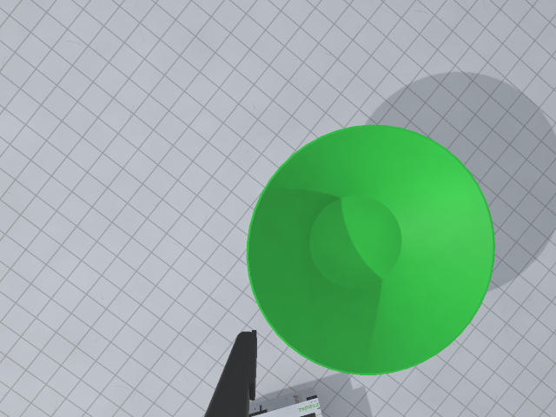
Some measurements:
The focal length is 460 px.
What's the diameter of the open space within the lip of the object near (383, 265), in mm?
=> 187 millimetres.
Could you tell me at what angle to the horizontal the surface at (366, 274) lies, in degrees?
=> 0°.
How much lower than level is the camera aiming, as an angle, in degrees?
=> 84°.
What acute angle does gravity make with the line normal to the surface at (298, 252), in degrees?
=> 44°.
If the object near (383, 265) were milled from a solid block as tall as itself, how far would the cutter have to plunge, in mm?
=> 54 millimetres.
